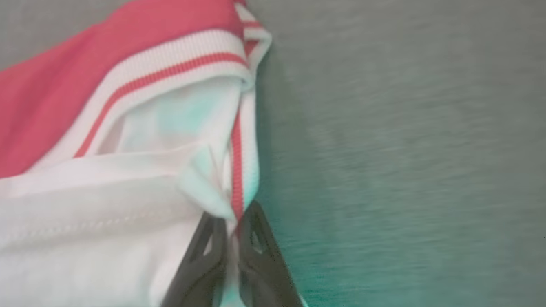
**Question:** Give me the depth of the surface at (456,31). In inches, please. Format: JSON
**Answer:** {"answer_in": 5.3}

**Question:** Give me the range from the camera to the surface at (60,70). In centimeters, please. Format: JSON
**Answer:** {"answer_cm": 12.8}

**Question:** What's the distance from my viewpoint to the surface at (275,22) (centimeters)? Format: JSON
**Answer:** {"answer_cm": 13.6}

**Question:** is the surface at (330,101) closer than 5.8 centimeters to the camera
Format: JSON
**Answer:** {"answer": false}

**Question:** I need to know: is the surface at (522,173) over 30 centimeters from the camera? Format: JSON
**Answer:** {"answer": false}

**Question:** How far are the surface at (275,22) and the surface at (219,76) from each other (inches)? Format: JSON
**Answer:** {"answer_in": 1.8}

